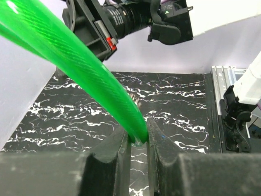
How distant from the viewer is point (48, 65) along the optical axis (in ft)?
2.83

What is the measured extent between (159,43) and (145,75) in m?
0.15

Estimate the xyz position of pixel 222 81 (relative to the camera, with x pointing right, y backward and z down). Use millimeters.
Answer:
(379, -707, -69)

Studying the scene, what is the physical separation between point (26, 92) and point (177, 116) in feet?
2.00

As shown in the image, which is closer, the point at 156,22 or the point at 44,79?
the point at 156,22

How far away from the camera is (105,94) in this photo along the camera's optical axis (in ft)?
0.25

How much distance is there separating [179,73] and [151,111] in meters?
0.23

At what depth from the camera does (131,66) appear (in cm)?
83.8

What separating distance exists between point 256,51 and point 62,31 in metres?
0.82

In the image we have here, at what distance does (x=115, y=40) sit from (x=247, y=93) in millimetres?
362

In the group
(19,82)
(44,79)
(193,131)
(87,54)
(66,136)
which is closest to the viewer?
(87,54)

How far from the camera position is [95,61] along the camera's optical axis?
0.228 ft

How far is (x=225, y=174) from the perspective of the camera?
3.0cm

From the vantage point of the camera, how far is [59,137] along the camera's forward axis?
2.114 ft

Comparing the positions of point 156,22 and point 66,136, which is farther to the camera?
point 66,136

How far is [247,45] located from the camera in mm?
660

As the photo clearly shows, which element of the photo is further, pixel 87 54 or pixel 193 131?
pixel 193 131

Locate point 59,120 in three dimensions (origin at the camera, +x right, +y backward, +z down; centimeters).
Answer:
(-27.0, -69.6, 8.4)

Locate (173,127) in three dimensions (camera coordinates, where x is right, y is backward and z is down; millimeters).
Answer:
(148, -602, 101)

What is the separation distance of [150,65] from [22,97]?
21.47 inches

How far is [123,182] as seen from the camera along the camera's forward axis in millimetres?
77

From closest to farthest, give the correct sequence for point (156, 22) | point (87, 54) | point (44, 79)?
point (87, 54), point (156, 22), point (44, 79)

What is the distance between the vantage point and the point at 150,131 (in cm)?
10.6
